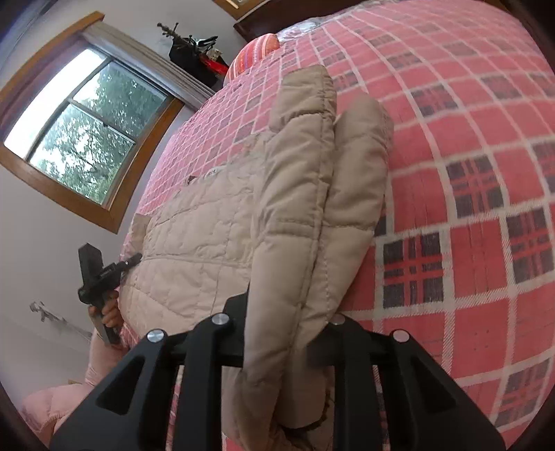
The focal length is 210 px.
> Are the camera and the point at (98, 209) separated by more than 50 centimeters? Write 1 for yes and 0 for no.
1
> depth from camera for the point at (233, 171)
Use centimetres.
That's 22.0 centimeters.
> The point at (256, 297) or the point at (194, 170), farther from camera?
The point at (194, 170) is more distant.
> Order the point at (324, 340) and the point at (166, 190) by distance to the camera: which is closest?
That's the point at (324, 340).
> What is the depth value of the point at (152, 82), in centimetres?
Roughly 154.7 centimeters.
